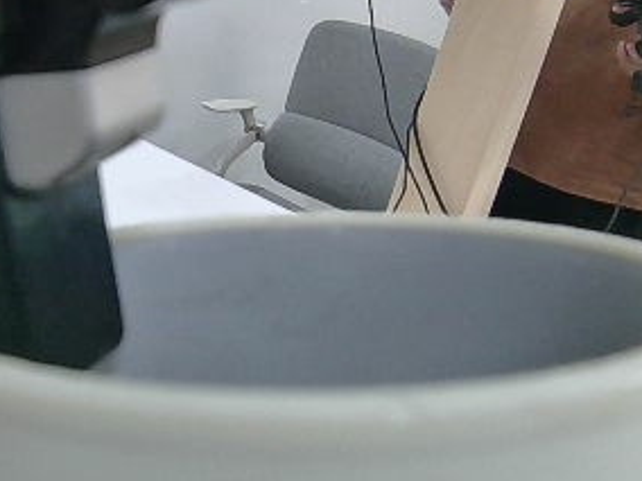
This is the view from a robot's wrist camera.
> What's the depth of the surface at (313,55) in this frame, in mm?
2524
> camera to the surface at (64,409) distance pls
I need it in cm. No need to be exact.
8
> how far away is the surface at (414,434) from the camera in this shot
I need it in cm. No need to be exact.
8
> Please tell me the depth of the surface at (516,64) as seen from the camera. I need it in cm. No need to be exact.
121
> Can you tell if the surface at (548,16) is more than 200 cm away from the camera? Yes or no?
No.
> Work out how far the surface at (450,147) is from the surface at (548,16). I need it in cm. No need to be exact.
19
